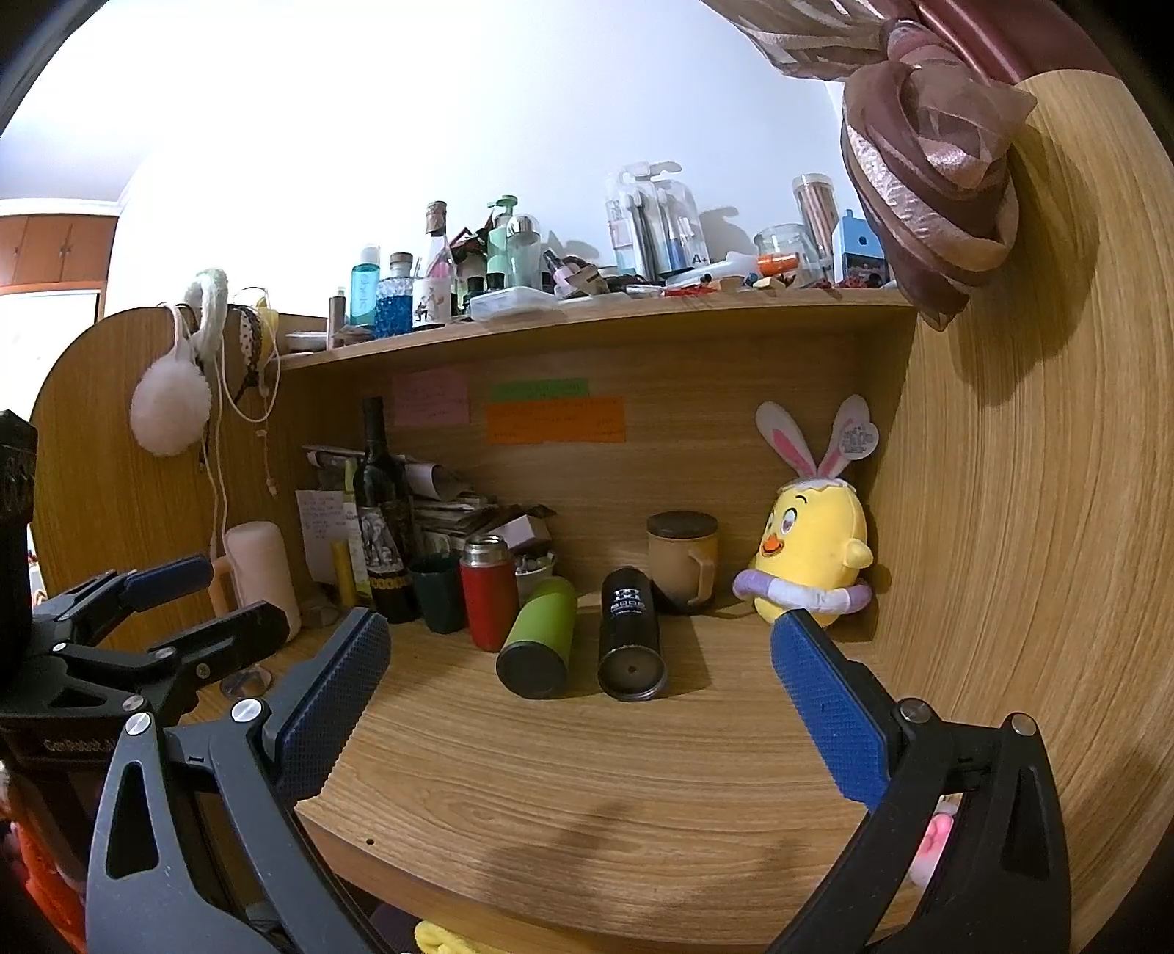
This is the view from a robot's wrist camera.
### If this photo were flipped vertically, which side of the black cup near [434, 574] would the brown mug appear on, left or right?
right

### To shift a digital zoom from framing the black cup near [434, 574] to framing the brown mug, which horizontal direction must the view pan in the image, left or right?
right

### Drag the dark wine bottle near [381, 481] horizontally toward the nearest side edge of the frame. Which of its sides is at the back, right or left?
right

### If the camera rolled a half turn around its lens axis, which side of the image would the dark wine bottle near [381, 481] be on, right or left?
right

